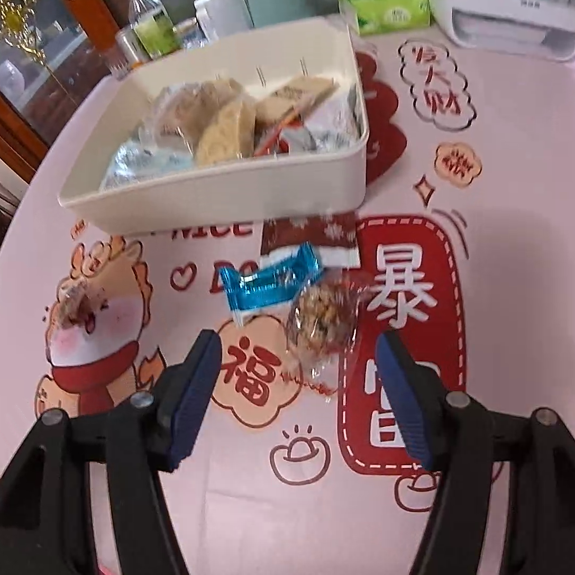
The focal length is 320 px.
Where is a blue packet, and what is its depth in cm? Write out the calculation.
Position in the image: (275, 284)
Opposite edges: (226, 297), (323, 268)
Span in the image = sqrt((323 - 226)^2 + (297 - 268)^2) = 101 px
Physical span: about 7.8 cm
Depth = focal length * physical span / span in the image = 320 * 7.8 / 101 = 24.7 cm
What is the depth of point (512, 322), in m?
0.207
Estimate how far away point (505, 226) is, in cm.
24.3
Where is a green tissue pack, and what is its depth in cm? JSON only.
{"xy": [375, 7], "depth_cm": 38.1}
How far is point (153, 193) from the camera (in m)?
0.253
